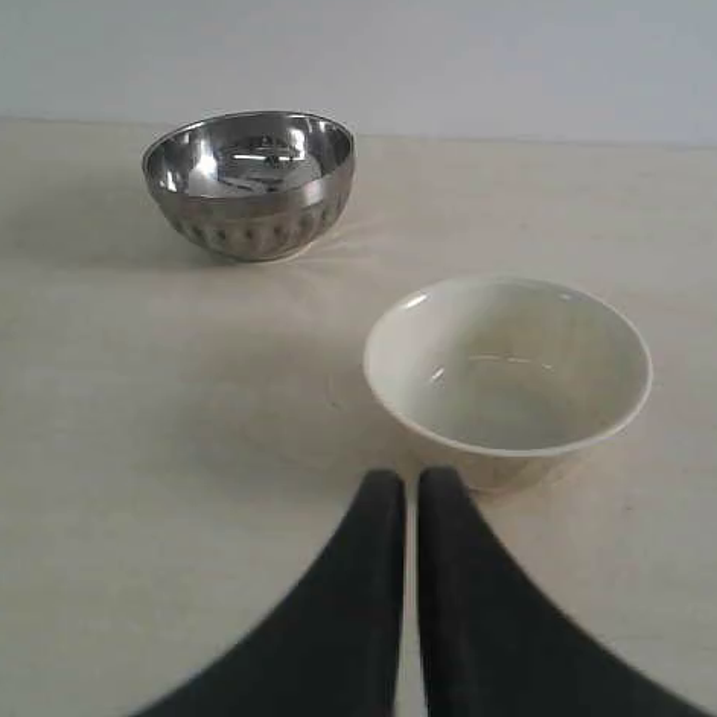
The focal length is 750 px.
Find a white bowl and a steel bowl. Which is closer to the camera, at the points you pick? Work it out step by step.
White bowl: at (506, 373), depth ≈ 40.8 cm
Steel bowl: at (276, 200), depth ≈ 45.2 cm
Compare the depths: 40.8 < 45.2
Closer to the camera: white bowl
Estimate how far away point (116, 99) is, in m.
0.693
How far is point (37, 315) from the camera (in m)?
0.455
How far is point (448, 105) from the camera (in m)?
0.650
